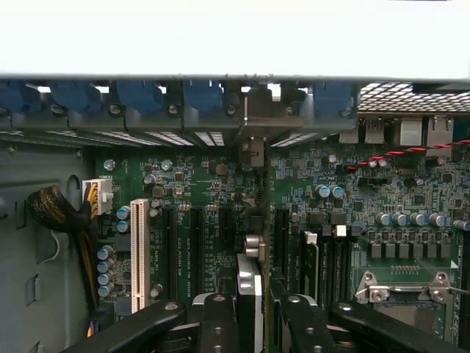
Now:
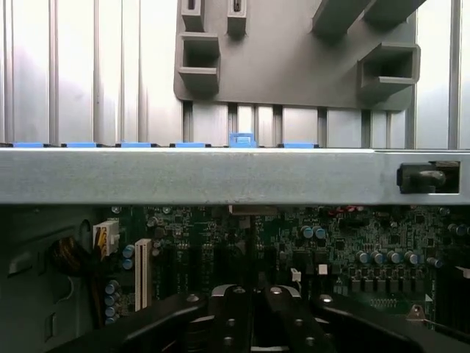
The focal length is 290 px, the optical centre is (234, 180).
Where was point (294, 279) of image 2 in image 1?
[309, 242]
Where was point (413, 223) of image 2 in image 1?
[440, 183]
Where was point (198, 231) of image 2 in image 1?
[201, 190]
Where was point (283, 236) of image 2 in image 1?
[295, 196]
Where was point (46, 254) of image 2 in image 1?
[26, 205]
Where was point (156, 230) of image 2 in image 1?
[154, 189]
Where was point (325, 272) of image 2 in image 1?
[344, 233]
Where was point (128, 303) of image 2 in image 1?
[124, 270]
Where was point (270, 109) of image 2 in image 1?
hidden
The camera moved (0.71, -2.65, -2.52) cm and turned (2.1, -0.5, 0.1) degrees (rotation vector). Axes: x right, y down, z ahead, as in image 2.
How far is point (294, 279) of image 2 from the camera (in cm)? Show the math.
Match in image 1: (309, 242)
Lens distortion: small
With the camera's turn undone = (309, 242) rotated by (-2.1, 0.5, -0.1) degrees = (312, 253)
Disparity in y = 253 - 279 = -26 px
Pixels from centre = 253 - 180 = 73 px
Depth = (focal length * move down - pixels from centre * move ahead) / disparity = (290 * (-2.65) - 73 * (-2.52)) / (-26) = (-768.5 - (-183.96)) / (-26) = -584.54 / (-26) = 22.5 cm
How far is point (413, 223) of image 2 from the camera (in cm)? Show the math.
Match in image 1: (440, 183)
Lens distortion: small
With the camera's turn undone = (440, 183) rotated by (-2.1, 0.5, -0.1) degrees = (444, 193)
Disparity in x = 444 - 413 = 31 px
Pixels from centre = 444 - 234 = 210 px
Depth = (focal length * move right - pixels from centre * move ahead) / disparity = (290 * 0.71 - 210 * (-2.52)) / 31 = (205.9 - (-529.2)) / 31 = 735.1 / 31 = 23.7 cm
